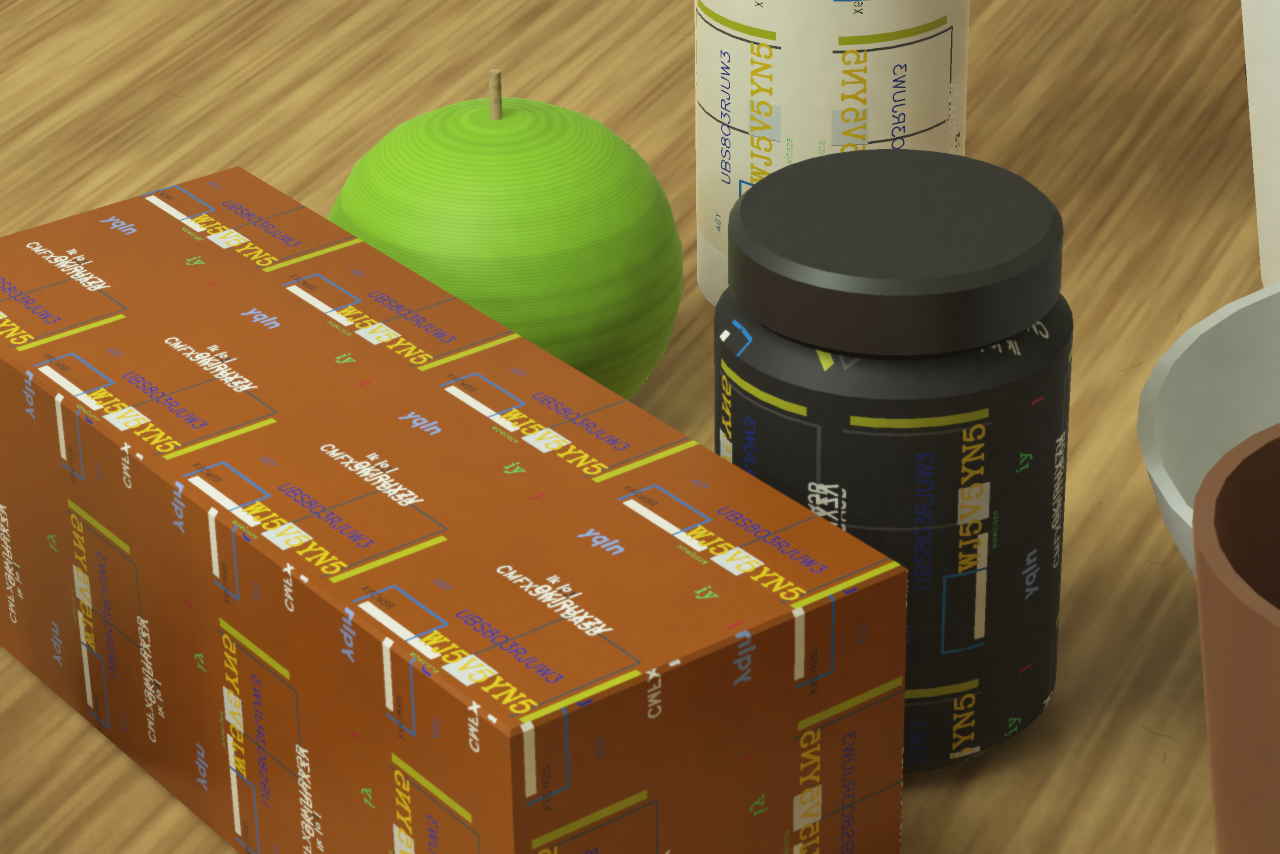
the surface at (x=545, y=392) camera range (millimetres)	598
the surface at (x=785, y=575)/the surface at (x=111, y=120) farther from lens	surface at (x=111, y=120)
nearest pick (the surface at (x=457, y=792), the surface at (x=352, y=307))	surface at (x=457, y=792)
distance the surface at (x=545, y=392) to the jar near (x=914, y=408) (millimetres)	67
